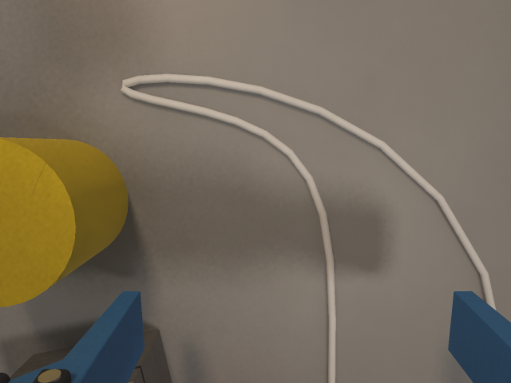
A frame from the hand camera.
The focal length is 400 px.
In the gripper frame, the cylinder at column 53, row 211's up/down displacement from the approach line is 38 mm up.
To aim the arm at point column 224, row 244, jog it 29 mm left and 9 mm up.
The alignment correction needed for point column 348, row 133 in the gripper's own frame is 27 mm right and 59 mm up.
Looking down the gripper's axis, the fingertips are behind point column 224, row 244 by 51 mm.
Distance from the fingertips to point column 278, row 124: 85 mm.
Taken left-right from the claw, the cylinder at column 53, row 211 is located 77 mm left.
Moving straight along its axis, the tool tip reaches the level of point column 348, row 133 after 58 mm.
